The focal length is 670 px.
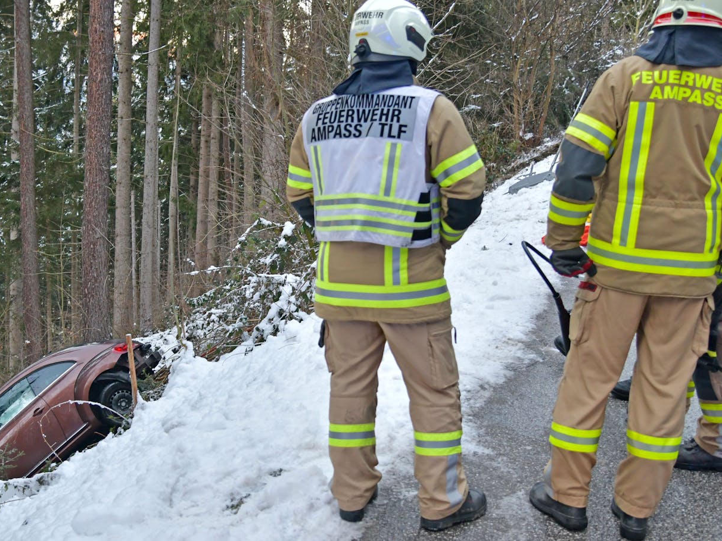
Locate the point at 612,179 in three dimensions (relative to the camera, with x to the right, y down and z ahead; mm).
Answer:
(1019, -369, 2740)

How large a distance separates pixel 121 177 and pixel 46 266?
8269 millimetres

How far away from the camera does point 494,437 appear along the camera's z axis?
390 cm

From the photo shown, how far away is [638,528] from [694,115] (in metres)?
1.70

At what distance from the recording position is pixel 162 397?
5.25m

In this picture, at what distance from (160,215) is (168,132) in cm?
563

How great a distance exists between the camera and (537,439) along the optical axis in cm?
389

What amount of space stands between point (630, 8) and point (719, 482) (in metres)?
20.3

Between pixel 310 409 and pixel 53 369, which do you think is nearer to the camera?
pixel 310 409

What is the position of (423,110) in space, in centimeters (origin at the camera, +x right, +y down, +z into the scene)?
(25, -65, 269)

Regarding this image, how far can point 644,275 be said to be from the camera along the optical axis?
2.70 m

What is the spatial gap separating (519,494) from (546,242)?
128cm

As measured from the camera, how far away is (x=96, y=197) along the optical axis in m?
11.6

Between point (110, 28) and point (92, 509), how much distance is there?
978 cm

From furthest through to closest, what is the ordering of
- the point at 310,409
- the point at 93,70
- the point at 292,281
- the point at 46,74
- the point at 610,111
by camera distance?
the point at 46,74 > the point at 93,70 > the point at 292,281 > the point at 310,409 > the point at 610,111

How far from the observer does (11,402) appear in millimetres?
7639

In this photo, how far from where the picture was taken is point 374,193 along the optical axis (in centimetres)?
277

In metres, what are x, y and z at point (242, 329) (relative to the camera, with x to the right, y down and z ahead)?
(-1.21, 0.60, 6.78)

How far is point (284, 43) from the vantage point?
10.2 meters

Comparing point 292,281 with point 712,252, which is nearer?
point 712,252

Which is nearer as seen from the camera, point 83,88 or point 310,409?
point 310,409

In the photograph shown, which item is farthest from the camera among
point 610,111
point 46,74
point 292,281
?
point 46,74

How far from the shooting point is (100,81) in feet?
35.8
